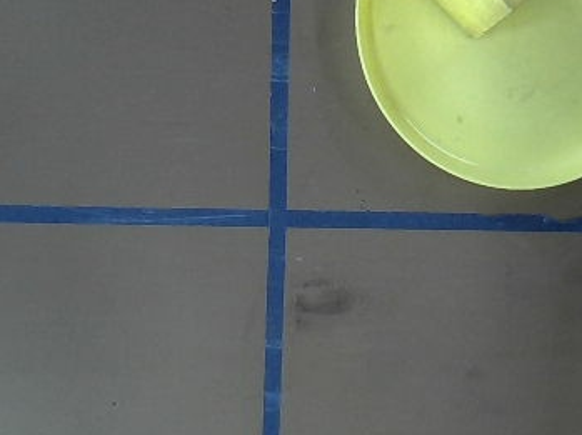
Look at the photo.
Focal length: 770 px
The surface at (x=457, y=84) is 0.0 cm above the tabletop.
